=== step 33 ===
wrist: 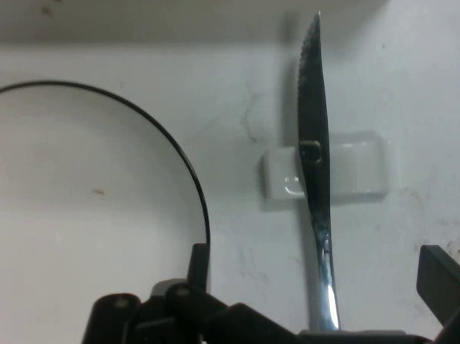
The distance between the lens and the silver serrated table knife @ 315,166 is 24.7 cm.
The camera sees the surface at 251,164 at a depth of 26.9 cm.
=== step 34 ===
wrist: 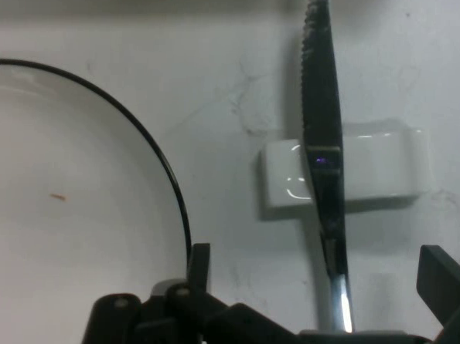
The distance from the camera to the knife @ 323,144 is 19.6 cm.
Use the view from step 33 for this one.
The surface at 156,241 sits 26.6 cm from the camera.
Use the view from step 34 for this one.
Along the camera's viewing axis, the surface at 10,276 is 21.9 cm out.
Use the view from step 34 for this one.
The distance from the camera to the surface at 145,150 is 22.0 cm.
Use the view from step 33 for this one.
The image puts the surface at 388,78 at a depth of 27.2 cm.
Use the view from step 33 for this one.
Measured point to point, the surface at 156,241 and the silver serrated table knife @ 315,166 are 9.8 cm apart.
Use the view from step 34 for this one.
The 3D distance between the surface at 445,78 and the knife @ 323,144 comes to 7.2 cm.
